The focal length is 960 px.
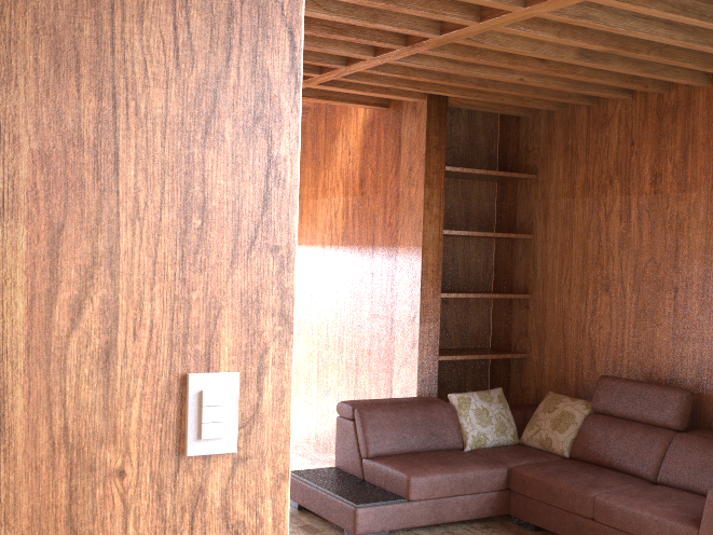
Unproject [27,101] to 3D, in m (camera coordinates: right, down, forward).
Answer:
(-0.45, -0.23, 1.34)

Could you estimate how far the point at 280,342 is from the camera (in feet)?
5.01

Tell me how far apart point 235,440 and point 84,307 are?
0.31 metres

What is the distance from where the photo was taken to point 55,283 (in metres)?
1.36

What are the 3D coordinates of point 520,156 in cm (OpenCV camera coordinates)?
(106, -72, 618)

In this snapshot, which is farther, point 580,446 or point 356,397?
point 356,397

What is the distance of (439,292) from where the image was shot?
5.69 metres

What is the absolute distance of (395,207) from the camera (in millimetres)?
5906

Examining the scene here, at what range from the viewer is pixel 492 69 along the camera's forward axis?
4.85 meters

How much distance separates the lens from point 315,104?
22.7 ft

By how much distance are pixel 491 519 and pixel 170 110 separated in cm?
399

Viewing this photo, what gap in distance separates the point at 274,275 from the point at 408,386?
428cm

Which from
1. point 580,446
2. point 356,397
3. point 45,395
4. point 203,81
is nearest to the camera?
point 45,395

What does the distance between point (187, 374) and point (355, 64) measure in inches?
136

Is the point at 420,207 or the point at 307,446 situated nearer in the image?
the point at 420,207

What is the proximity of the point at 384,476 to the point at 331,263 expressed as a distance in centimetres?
214

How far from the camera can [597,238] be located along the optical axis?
5525mm

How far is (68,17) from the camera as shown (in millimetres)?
1361

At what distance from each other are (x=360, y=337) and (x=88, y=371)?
490cm

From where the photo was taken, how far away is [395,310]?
5.88 meters

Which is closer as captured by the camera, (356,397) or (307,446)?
(356,397)

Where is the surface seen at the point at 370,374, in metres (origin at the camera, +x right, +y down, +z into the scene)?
(0.09, 0.69, 6.13)

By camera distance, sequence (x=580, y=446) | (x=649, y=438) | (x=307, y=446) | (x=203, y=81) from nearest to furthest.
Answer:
(x=203, y=81), (x=649, y=438), (x=580, y=446), (x=307, y=446)
